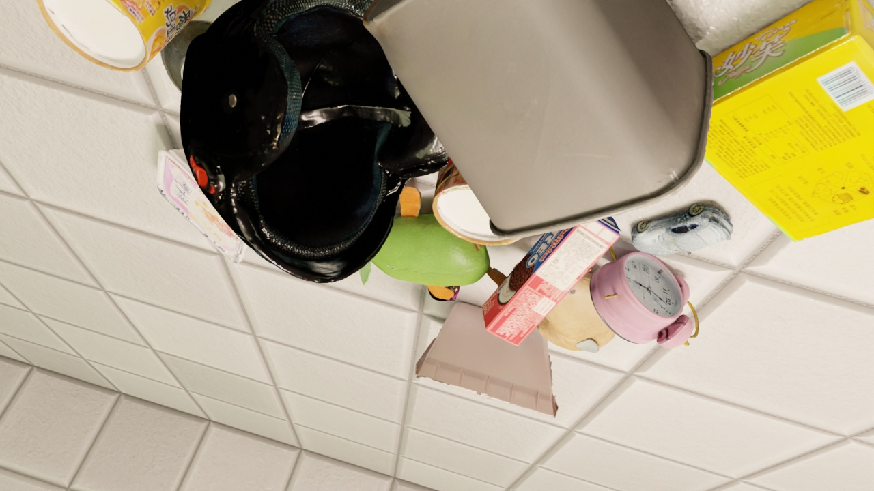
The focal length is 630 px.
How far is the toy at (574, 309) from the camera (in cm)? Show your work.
Opposite edges: (592, 274), (539, 331)
True size ~ 11.3 cm
Apparent size = sqrt((592 - 539)**2 + (331 - 274)**2) = 78 px
Distance from the camera = focal length * true size / apparent size = 630 * 11.3 / 78 = 91.3 cm
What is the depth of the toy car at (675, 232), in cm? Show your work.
Opposite edges: (633, 247), (728, 216)
True size ~ 11.9 cm
Apparent size = sqrt((728 - 633)**2 + (247 - 216)**2) = 100 px
Distance from the camera = focal length * true size / apparent size = 630 * 11.9 / 100 = 75.0 cm
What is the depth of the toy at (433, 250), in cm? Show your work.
Opposite edges: (394, 221), (490, 273)
True size ~ 15.4 cm
Apparent size = sqrt((490 - 394)**2 + (273 - 221)**2) = 109 px
Distance from the camera = focal length * true size / apparent size = 630 * 15.4 / 109 = 89.0 cm
